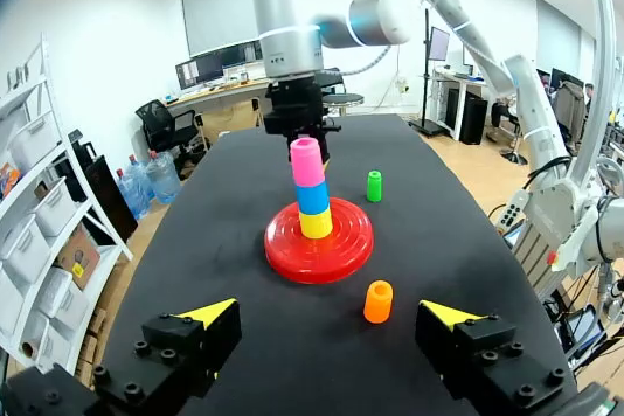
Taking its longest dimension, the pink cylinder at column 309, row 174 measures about 0.062 m.
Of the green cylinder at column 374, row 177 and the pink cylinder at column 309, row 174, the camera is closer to the pink cylinder.
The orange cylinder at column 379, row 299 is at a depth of 0.250 m.
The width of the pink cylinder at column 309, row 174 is 0.036 m.
